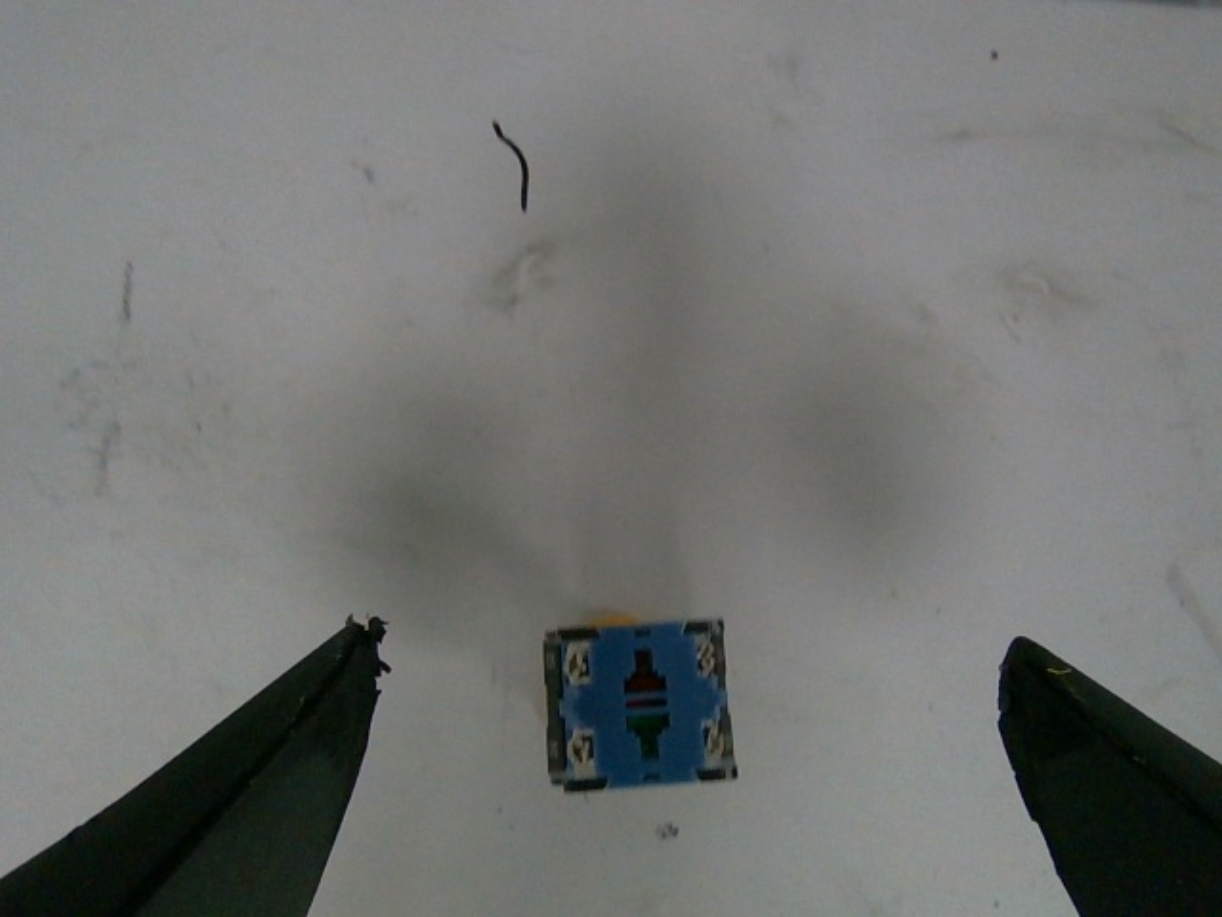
Hey, how wide's the block?
[a] 3.3 cm
[b] 4.9 cm

[a]

How far does the camera sit from the block?
[a] 7.2 cm
[b] 13.9 cm

[b]

